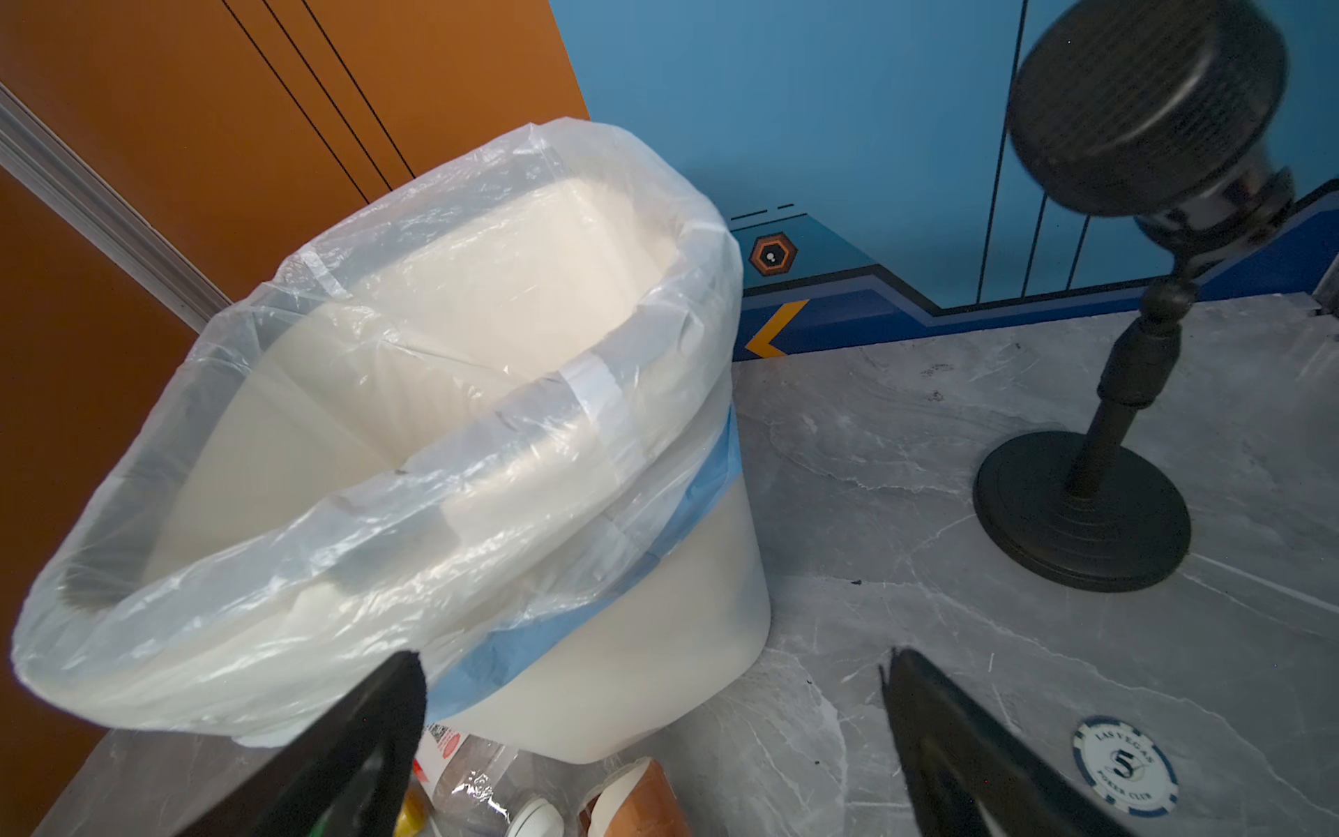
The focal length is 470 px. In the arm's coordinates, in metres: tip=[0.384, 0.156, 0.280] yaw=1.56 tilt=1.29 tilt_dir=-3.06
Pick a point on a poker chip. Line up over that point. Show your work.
Poker chip: pixel (1125, 768)
Where the gripper would land: below the picture
Error right in the picture ≈ 0.172 m
Error up in the picture ≈ 0.020 m
Picture right, in the arm's axes = (cos(yaw), sin(yaw)) = (cos(1.56), sin(1.56)) = (0.011, 1.000)
Picture up, in the arm's axes = (-sin(yaw), cos(yaw)) = (-1.000, 0.011)
Move = error right × picture right + error up × picture up = 0.172 × (0.011, 1.000) + 0.020 × (-1.000, 0.011) = (-0.018, 0.172) m
New position = tip + move = (0.384, 0.156) + (-0.018, 0.172) = (0.366, 0.328) m
Length of the move = √((-0.018)² + 0.172²) = 0.173 m
Lined up before moving (within 0.02 m)? 0.173 ≥ 0.02, so no
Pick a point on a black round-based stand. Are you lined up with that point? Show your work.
Black round-based stand: pixel (1086, 508)
Where the gripper would land: below the picture
Error right in the picture ≈ 0.225 m
Error up in the picture ≈ 0.146 m
Picture right, in the arm's axes = (cos(yaw), sin(yaw)) = (cos(1.56), sin(1.56)) = (0.011, 1.000)
Picture up, in the arm's axes = (-sin(yaw), cos(yaw)) = (-1.000, 0.011)
Move = error right × picture right + error up × picture up = 0.225 × (0.011, 1.000) + 0.146 × (-1.000, 0.011) = (-0.144, 0.227) m
New position = tip + move = (0.384, 0.156) + (-0.144, 0.227) = (0.240, 0.383) m
Length of the move = √((-0.144)² + 0.227²) = 0.269 m
Lined up (within 0.02 m)? 0.269 ≥ 0.02, so no
